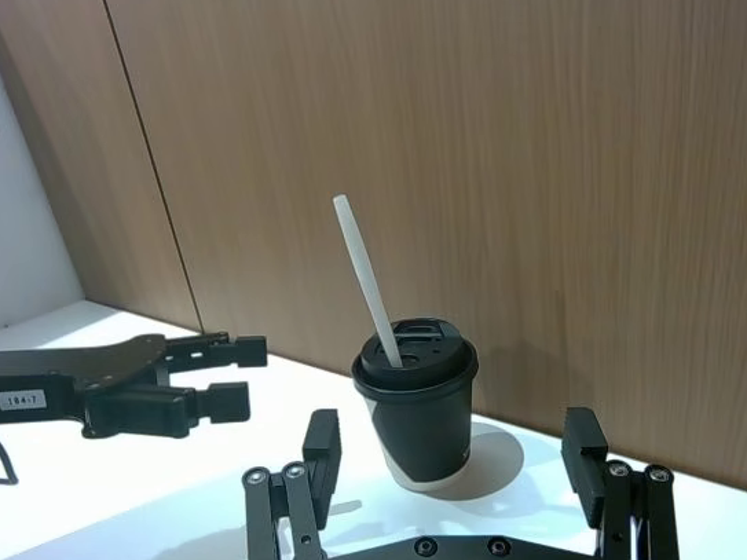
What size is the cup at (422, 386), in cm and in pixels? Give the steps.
Actual span ≈ 12.3 cm
Edges: (397, 322), (458, 476)
Span in the image = √((458 − 397)² + (476 − 322)²) = 166 px
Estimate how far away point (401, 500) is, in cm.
39.4
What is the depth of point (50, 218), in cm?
88.1
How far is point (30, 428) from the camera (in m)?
0.553
